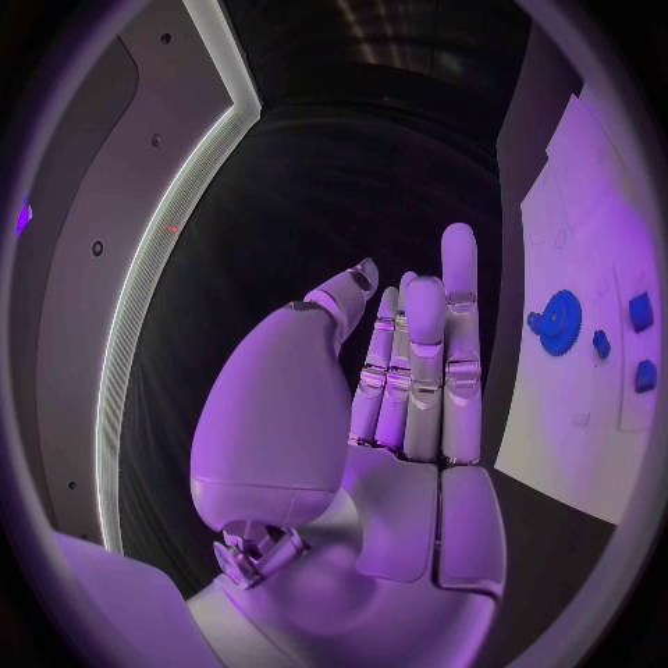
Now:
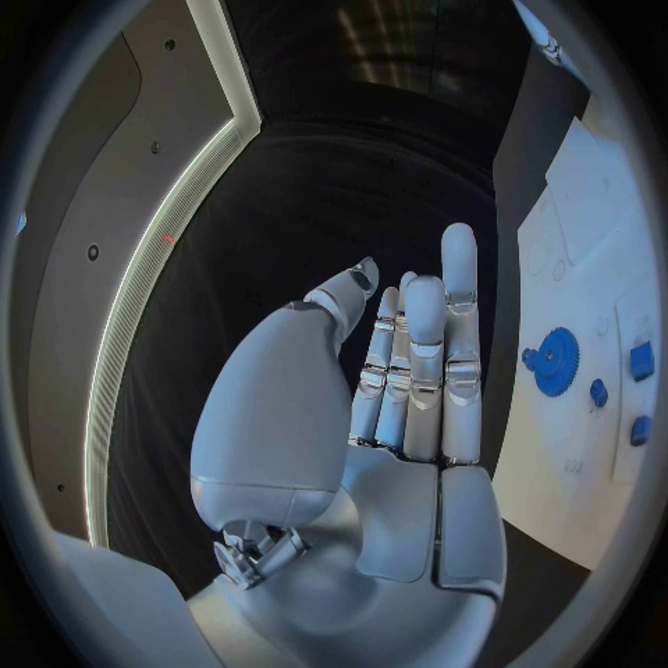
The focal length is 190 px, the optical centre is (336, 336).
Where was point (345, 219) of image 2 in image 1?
[350, 199]
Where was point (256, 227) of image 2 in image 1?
[261, 211]
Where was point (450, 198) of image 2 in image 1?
[453, 177]
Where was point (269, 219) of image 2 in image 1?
[273, 202]
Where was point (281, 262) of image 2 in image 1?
[287, 244]
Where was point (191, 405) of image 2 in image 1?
[200, 390]
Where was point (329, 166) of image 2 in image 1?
[331, 148]
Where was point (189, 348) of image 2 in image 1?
[197, 334]
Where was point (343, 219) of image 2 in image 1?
[347, 199]
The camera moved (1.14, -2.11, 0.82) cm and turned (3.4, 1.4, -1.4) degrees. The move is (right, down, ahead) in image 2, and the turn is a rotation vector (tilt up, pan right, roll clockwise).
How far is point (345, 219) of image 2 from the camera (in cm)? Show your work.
Same point in image 1: (350, 199)
Lens distortion: too large to triangulate
Depth ≈ 65.8 cm
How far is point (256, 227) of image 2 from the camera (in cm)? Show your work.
Same point in image 1: (261, 211)
Lens distortion: too large to triangulate
Depth ≈ 74.5 cm
